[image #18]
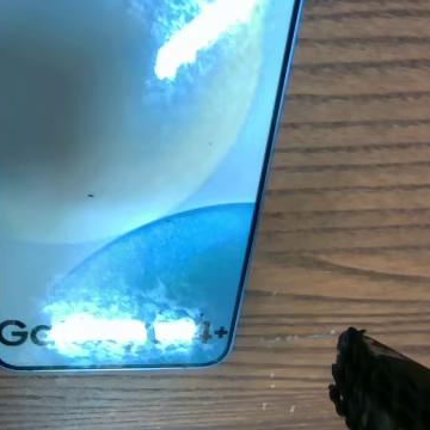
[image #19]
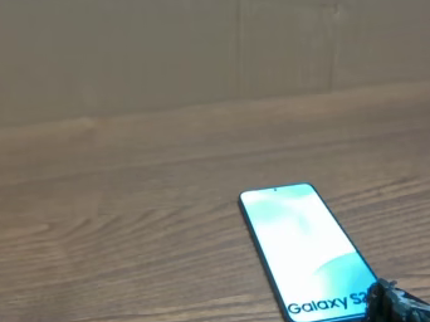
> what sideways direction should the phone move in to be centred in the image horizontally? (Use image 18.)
right
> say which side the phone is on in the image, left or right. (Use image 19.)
right
